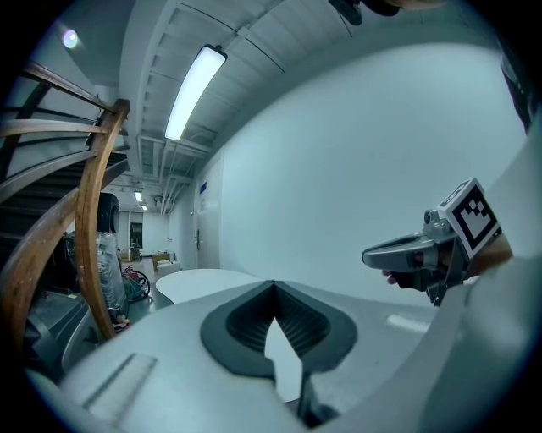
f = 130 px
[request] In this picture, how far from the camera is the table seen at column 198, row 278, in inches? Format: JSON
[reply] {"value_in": 30.7}
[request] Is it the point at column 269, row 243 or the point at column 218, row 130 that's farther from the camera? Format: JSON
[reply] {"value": "point at column 218, row 130"}
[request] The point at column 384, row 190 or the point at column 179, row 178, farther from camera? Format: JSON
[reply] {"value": "point at column 179, row 178"}
